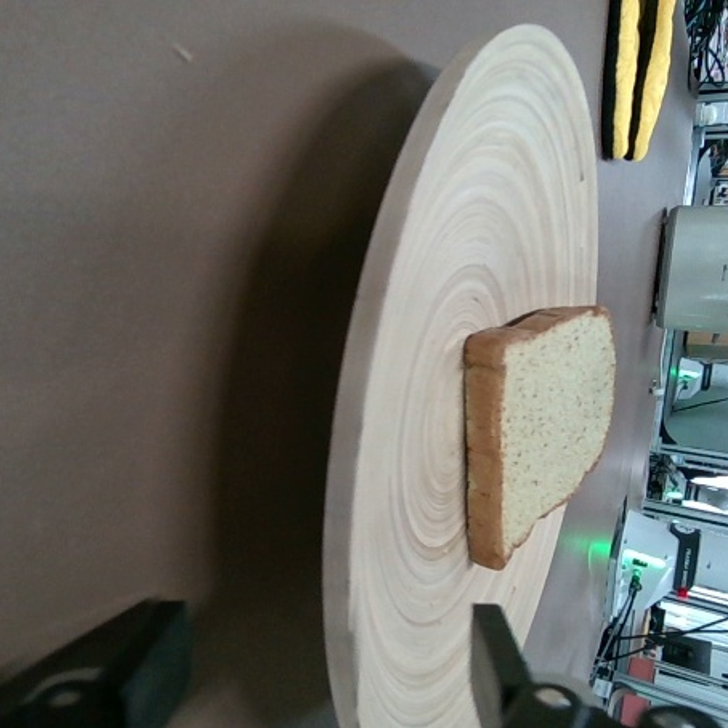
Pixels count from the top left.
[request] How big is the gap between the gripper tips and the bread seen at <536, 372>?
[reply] Approximately 17.6 cm.
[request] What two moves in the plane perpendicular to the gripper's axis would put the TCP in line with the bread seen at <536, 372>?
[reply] 9.0 cm right; 5.9 cm up.
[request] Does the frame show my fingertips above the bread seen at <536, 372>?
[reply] No.
